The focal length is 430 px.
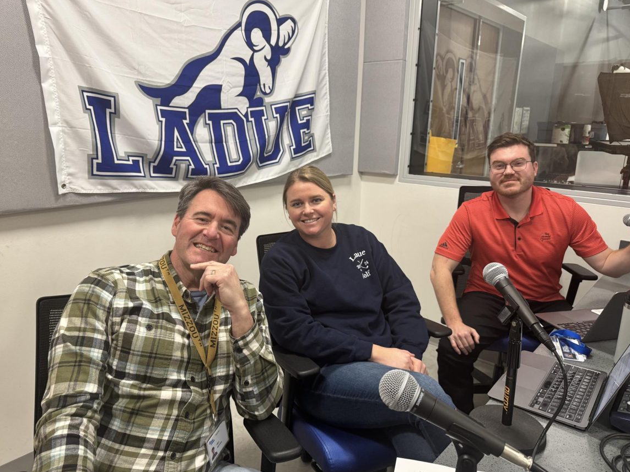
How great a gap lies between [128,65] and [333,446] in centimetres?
175

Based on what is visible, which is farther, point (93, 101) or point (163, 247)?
point (163, 247)

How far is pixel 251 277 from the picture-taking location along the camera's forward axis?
8.92 ft

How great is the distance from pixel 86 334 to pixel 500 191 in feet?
6.01

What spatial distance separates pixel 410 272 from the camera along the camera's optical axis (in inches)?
129

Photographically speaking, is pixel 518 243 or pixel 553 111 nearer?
pixel 518 243

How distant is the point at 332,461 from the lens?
1247 mm

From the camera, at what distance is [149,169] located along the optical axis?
2.08 m

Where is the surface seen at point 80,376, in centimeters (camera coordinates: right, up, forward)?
(-56, -34, 103)

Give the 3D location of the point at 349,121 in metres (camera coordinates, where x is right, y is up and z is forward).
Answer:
(0.26, 0.85, 3.21)

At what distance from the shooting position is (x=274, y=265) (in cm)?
159

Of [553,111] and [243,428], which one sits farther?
[553,111]

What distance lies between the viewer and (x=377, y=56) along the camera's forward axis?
316 centimetres

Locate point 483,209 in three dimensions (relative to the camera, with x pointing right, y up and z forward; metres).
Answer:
(0.84, 0.13, 2.16)

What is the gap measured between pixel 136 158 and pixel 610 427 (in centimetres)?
199

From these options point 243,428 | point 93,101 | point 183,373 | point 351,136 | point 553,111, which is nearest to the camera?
point 183,373

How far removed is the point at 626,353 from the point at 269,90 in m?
2.16

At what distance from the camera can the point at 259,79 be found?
8.13ft

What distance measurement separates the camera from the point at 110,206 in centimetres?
202

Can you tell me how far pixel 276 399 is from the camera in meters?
1.28

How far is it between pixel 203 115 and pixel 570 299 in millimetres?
2092

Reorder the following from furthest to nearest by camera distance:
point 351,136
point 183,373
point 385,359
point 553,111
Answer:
point 351,136 → point 553,111 → point 385,359 → point 183,373

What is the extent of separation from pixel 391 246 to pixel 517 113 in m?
1.26
